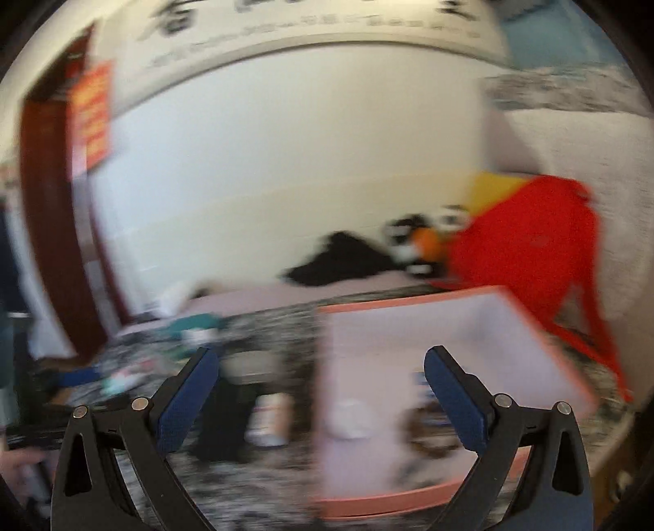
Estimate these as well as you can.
Can you tell how far point 436,474 is from the camera? Roughly is fine.
24 cm
Is the pink box located at 409,326 at less than 60 cm from the camera? (Y/N)
If it isn't there, say "n/a".
Y
